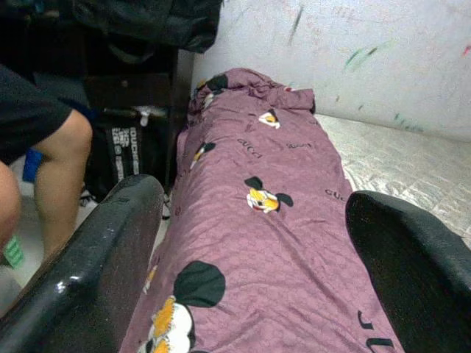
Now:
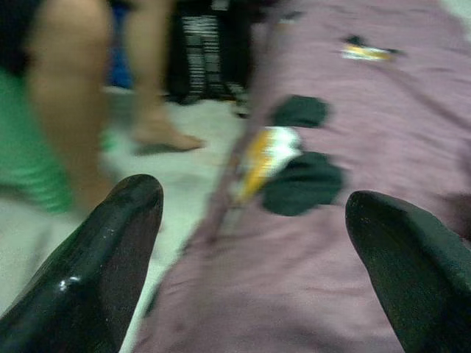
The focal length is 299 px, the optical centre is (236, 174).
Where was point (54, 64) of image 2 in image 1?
out of view
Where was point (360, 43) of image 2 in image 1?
[258, 185]
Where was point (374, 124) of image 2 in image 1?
[259, 299]
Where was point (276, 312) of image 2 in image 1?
out of view
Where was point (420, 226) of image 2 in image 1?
on the gripper
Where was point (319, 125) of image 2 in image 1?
[214, 304]
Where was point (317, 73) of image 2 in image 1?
[219, 230]
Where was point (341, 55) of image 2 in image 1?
[241, 202]
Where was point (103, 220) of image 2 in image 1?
on the gripper
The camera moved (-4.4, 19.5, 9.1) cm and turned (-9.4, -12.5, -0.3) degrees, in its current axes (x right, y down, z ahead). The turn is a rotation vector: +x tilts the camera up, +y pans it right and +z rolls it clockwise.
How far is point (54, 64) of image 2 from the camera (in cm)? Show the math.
In image 1: out of view, so can't triangulate
Estimated depth: about 46.8 cm
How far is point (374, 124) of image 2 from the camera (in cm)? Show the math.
In image 1: (259, 299)
Lens distortion: small
Without the rotation = (259, 299) rotated by (9.4, 12.5, 0.3) degrees = (323, 249)
Parallax in y = 249 - 124 = 125 px
Pixels from centre = 249 - 174 = 75 px
Depth = (focal length * move down - pixels from centre * move ahead) / parallax = (299 * 19.5 - 75 * 9.1) / 125 = (5830.5 - 682.5) / 125 = 5148 / 125 = 41.2 cm
